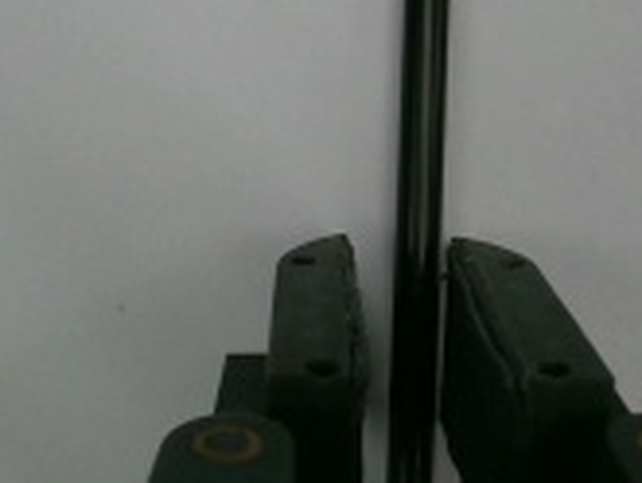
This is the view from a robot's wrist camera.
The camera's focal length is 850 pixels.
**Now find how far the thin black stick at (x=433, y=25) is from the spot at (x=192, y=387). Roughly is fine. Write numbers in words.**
Fifty-six millimetres

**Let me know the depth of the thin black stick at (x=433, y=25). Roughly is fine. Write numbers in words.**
One hundred nine millimetres

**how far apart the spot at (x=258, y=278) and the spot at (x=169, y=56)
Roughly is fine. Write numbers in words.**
Thirty-one millimetres

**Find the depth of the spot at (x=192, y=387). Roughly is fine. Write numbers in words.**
One hundred ten millimetres

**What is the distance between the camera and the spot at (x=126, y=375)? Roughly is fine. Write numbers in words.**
One hundred ten millimetres

